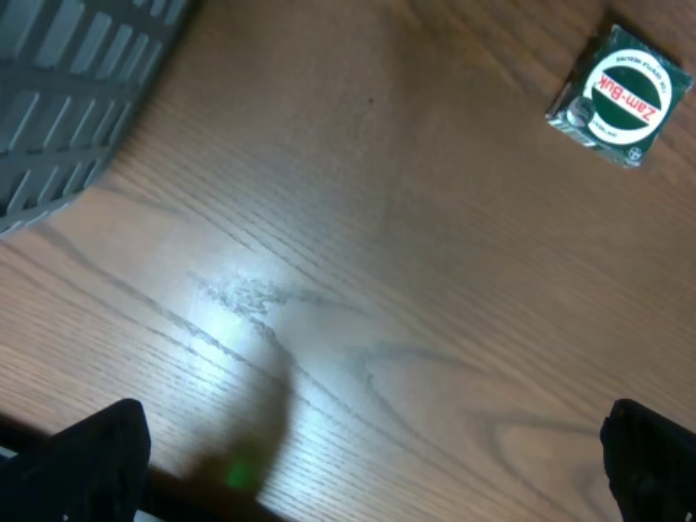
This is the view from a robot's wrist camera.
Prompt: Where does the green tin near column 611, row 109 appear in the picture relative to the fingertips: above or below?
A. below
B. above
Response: B.

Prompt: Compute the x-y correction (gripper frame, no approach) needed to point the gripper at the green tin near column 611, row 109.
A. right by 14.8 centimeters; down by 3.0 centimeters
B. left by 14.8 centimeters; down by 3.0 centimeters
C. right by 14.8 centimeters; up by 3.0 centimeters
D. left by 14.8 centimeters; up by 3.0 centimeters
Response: C.

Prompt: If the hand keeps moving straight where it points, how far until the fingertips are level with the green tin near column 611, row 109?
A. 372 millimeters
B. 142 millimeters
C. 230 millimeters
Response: C.

